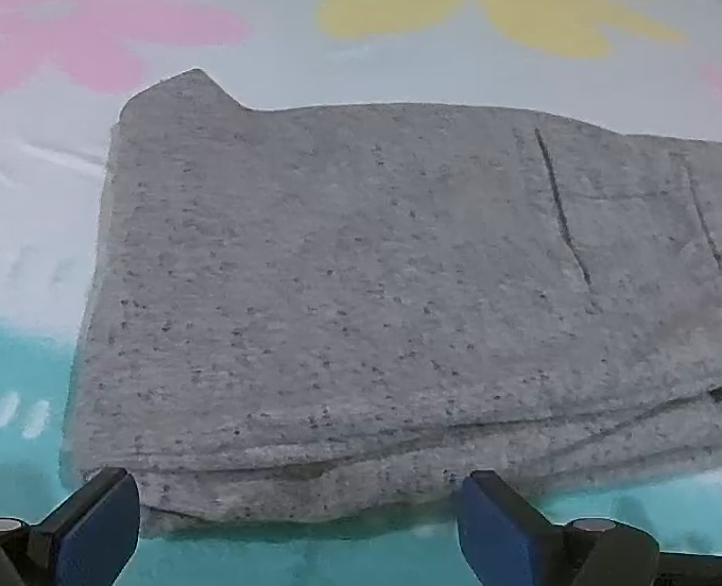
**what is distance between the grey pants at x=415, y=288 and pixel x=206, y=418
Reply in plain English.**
Straight-line distance, the grey pants at x=415, y=288 to pixel x=206, y=418: 10.9 centimeters.

